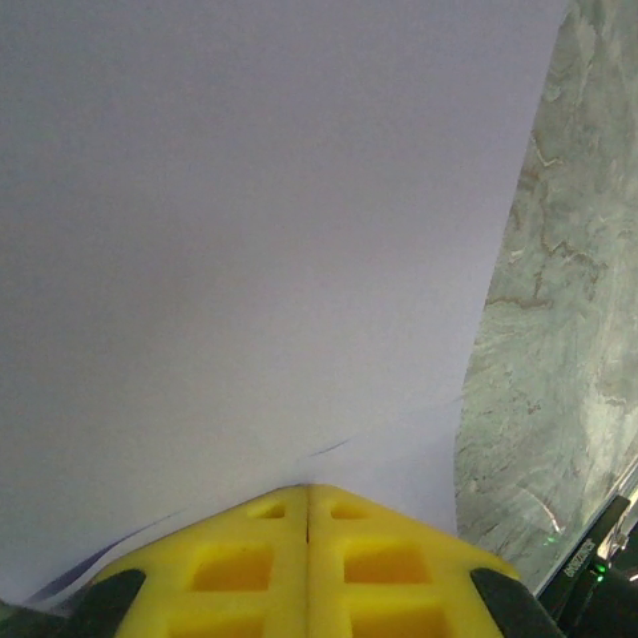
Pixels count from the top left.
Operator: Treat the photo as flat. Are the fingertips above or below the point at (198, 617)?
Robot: Above.
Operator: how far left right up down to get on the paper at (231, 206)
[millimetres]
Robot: Left by 9 millimetres, then up by 57 millimetres.
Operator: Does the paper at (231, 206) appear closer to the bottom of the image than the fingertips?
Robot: No.
